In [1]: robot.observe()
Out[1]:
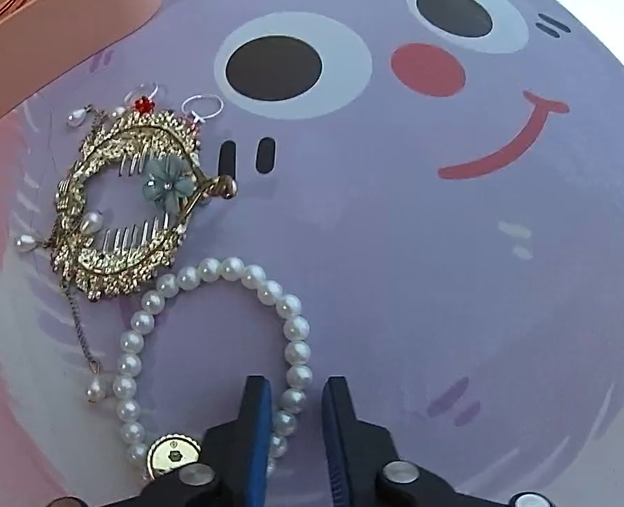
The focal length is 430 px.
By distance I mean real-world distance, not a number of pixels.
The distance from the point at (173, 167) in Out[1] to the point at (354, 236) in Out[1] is 0.067 metres.
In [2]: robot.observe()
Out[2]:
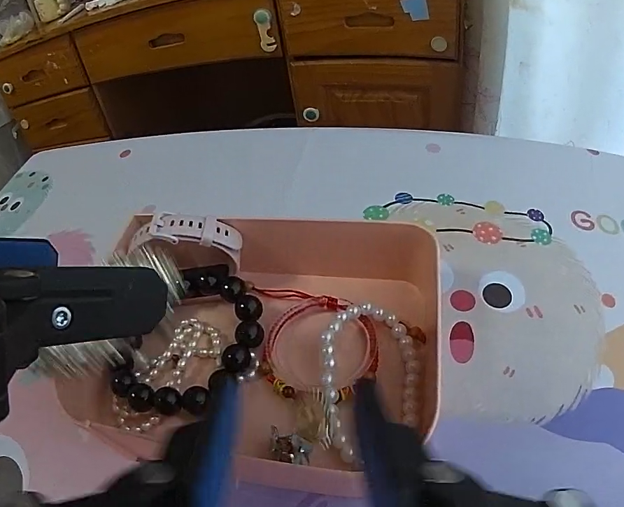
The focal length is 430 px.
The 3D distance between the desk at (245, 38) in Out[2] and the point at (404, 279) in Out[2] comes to 0.723 metres.
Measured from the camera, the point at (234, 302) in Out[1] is 0.139 metres away.
